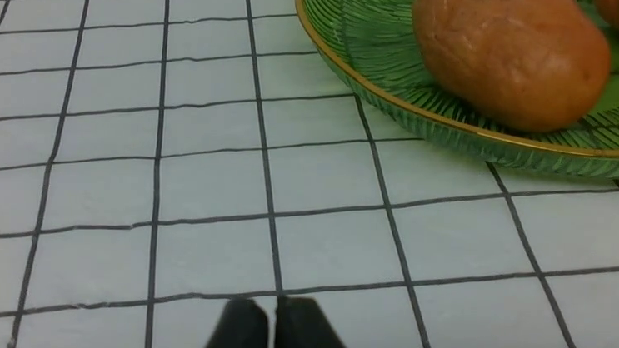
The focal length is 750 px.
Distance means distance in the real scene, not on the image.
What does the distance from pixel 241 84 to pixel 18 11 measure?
15.0 centimetres

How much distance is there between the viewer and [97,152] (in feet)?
1.089

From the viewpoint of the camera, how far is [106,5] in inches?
16.86

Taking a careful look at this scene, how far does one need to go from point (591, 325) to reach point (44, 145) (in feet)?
0.776

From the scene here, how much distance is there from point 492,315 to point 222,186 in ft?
0.394

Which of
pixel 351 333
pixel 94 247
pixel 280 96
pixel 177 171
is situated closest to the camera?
pixel 351 333

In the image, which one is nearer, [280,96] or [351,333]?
[351,333]

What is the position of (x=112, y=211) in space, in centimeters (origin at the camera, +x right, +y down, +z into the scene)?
(-8.1, 1.6, 30.5)

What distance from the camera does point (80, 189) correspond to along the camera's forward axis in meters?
0.315

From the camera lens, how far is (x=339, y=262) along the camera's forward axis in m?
0.289

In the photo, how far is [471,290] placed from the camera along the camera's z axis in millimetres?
280

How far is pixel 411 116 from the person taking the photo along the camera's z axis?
0.305 m

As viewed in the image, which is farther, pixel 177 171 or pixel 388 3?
pixel 388 3

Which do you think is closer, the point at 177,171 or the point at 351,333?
the point at 351,333

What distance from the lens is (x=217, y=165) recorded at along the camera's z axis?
328 millimetres

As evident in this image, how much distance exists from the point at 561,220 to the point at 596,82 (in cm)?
5.8

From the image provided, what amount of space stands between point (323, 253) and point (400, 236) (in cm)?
3.2

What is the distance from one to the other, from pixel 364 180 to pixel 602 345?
11.0 cm

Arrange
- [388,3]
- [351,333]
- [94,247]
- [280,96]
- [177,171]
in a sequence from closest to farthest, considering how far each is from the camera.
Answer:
[351,333], [94,247], [177,171], [280,96], [388,3]

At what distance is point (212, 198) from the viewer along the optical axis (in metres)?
0.312

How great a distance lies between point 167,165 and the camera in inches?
12.88

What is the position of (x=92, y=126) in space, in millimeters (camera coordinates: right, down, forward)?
(-101, -22, 346)

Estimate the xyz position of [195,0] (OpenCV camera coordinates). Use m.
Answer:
(-0.066, -0.101, 0.432)
